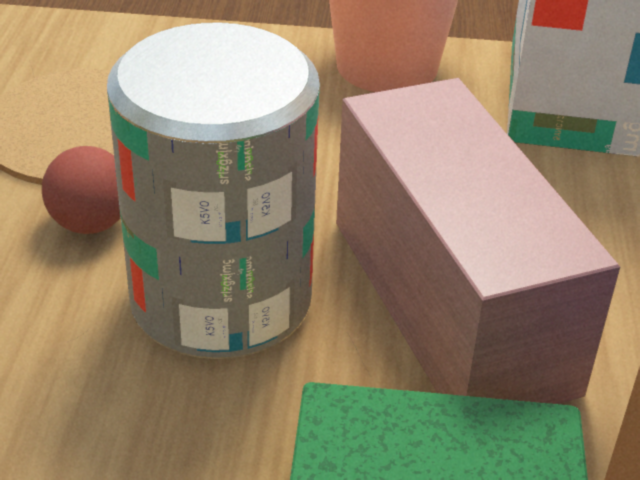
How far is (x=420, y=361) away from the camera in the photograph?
17.11 inches

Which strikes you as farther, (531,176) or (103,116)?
(103,116)

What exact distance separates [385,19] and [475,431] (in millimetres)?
248

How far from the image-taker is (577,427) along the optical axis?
0.38 meters

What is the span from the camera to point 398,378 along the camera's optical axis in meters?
0.43

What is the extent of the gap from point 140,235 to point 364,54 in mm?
210

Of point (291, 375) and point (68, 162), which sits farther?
point (68, 162)

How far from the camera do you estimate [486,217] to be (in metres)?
0.40

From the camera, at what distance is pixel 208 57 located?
0.40m

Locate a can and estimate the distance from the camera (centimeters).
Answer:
(216,186), 37.7 centimeters

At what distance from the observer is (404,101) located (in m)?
0.46

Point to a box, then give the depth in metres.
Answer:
[470,246], 0.388 metres

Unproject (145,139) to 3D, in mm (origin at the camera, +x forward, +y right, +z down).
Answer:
(372, -58, -33)

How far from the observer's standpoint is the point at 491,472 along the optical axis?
0.36 meters

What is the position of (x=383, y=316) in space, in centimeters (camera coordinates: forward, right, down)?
(45.7, 2.6, 3.1)

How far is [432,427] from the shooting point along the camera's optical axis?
374 millimetres

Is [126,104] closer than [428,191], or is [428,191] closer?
[126,104]

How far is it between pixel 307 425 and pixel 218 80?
0.12 meters

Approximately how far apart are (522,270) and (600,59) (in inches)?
7.00
